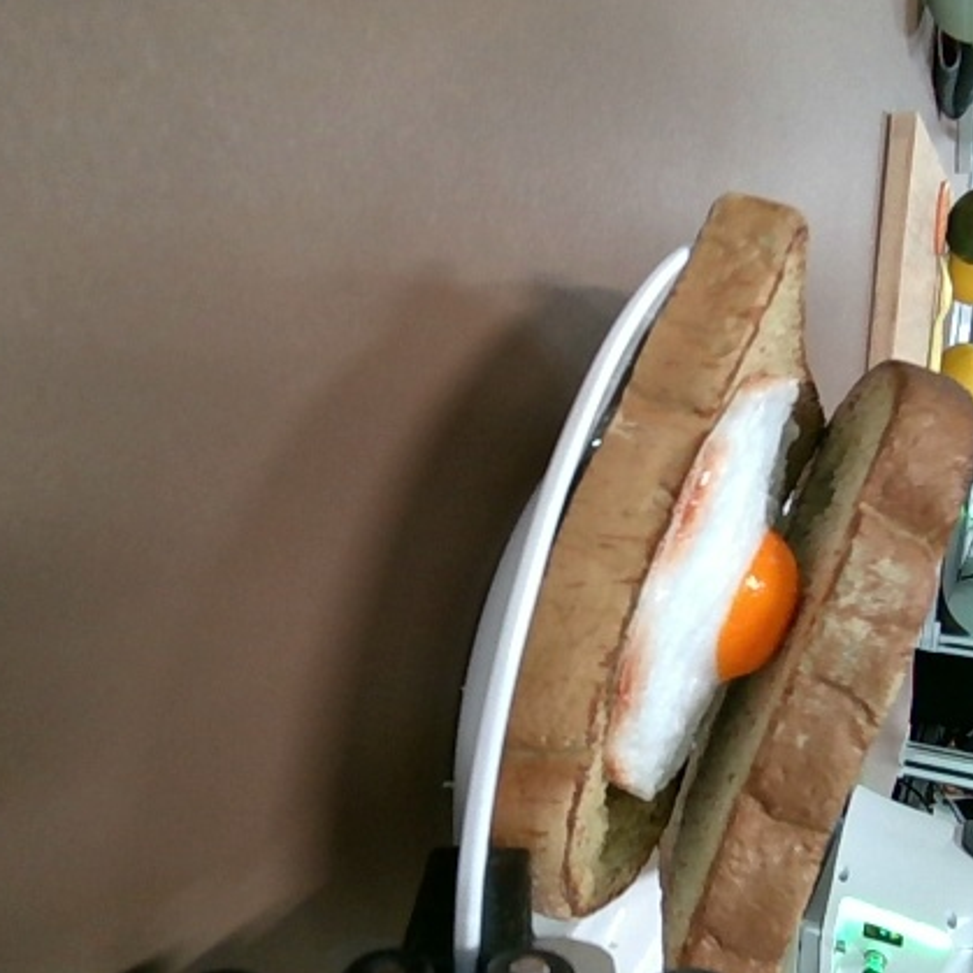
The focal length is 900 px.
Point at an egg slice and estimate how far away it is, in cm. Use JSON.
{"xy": [716, 609], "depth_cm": 16.7}
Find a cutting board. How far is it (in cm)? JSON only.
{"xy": [916, 179], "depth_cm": 60.8}
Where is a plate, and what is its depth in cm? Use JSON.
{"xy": [632, 923], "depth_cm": 21.2}
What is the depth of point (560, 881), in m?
0.150
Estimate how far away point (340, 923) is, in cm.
15.3
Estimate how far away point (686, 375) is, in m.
0.156
